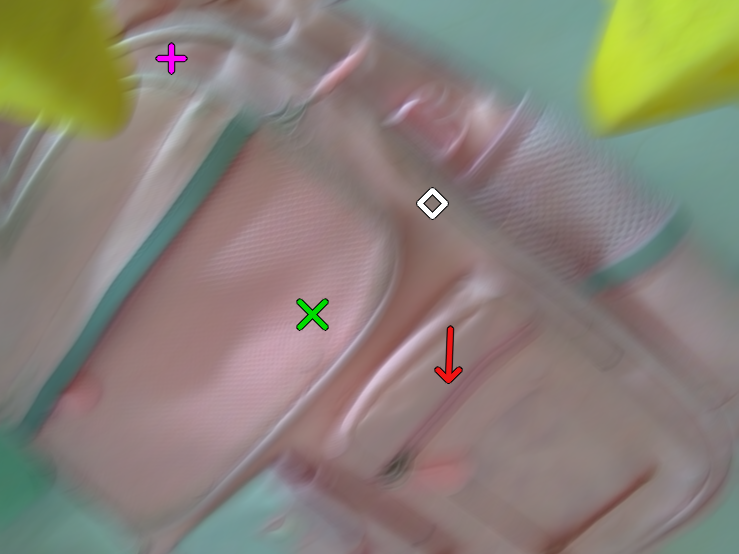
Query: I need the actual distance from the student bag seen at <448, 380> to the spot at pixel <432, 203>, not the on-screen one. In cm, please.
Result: ~7.6 cm.
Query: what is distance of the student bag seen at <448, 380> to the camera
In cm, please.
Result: ~19.6 cm.
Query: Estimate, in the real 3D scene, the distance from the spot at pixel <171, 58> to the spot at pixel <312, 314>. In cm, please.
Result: ~12.7 cm.
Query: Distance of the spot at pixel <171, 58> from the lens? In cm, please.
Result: ~19.5 cm.
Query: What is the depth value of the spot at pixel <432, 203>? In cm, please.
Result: ~18.4 cm.
